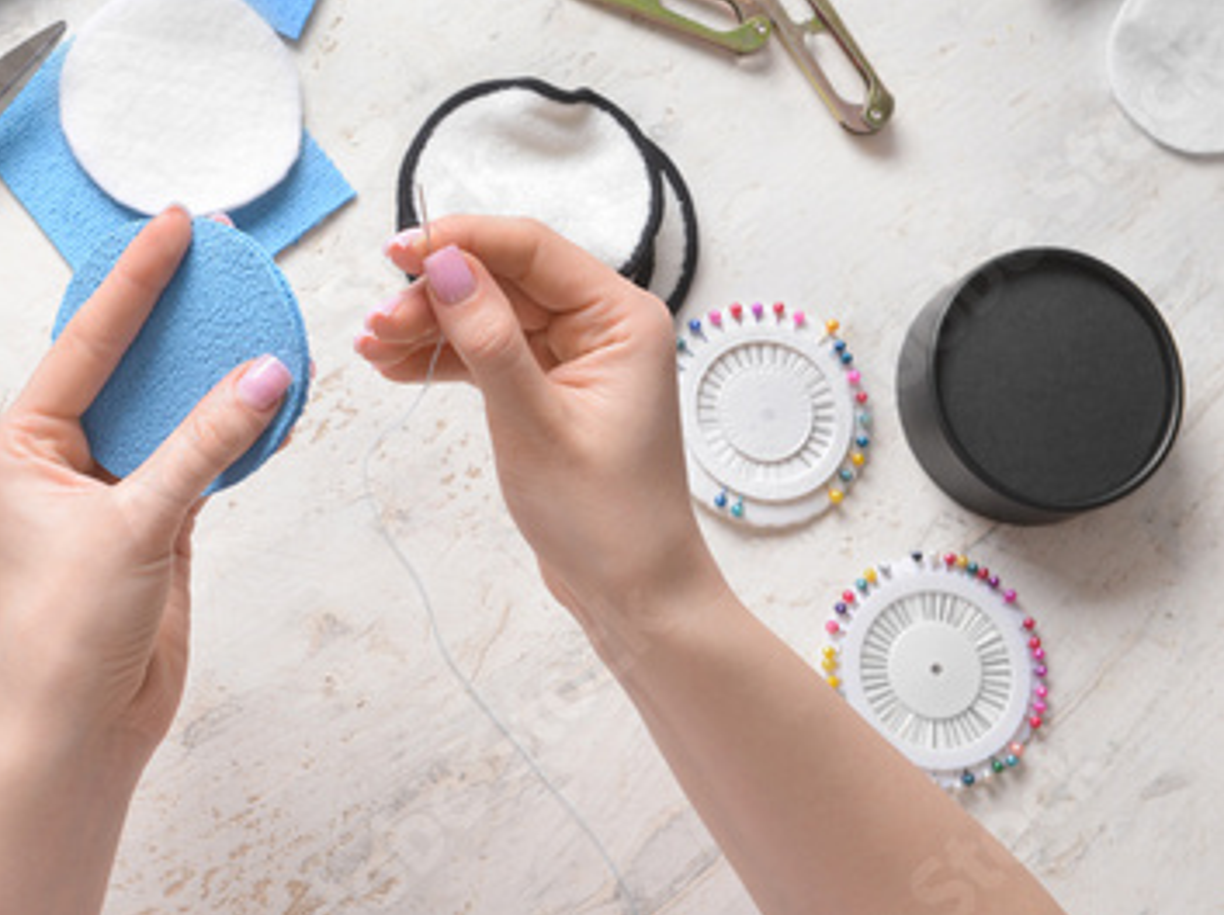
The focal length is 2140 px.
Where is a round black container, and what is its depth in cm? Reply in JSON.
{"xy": [1041, 386], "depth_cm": 65.7}
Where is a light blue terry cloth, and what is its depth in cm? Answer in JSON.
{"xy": [95, 213], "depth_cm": 67.9}
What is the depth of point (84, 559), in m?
0.563
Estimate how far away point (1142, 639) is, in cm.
68.4
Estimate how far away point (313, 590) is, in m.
0.674
